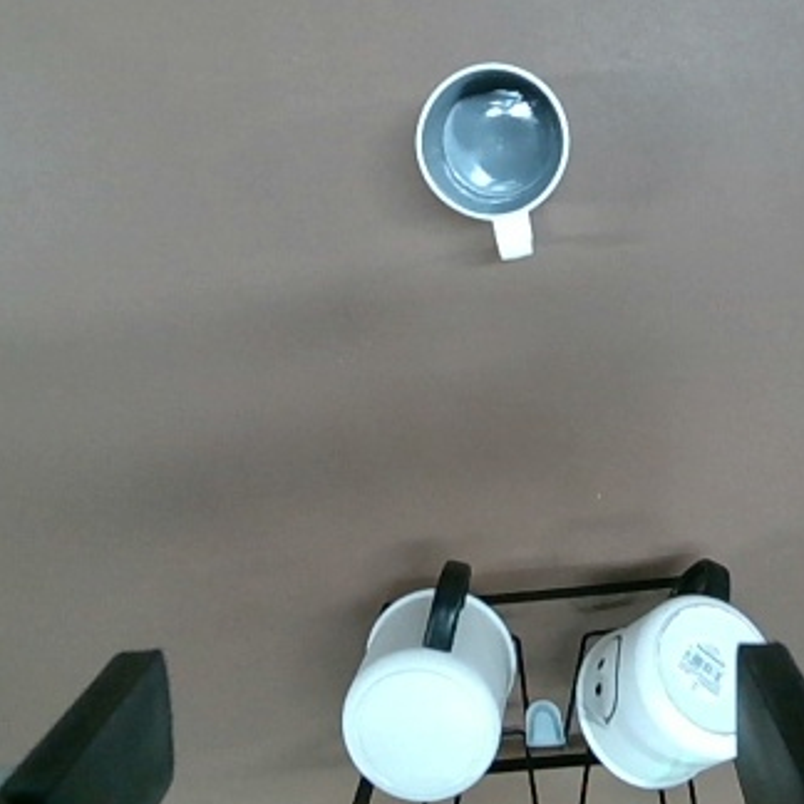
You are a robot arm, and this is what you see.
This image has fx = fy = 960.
Question: Forward distance along the approach axis, fingertips to the cup at (x=425, y=701) in centimeters? Roughly is fine.
Answer: 34 centimetres

Question: Horizontal and vertical move so the jaws point at the cup at (x=425, y=701) in centimeters? Roughly is fine.
Answer: 4 centimetres to the left, 19 centimetres down

